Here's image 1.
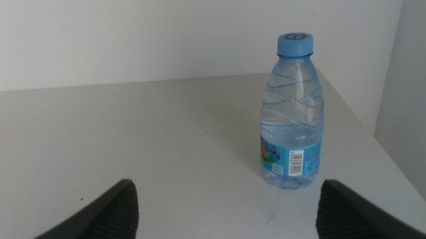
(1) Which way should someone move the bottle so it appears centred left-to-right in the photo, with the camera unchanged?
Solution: Left.
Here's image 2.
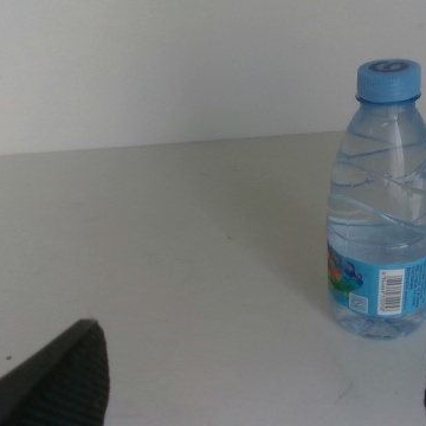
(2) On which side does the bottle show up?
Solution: Right.
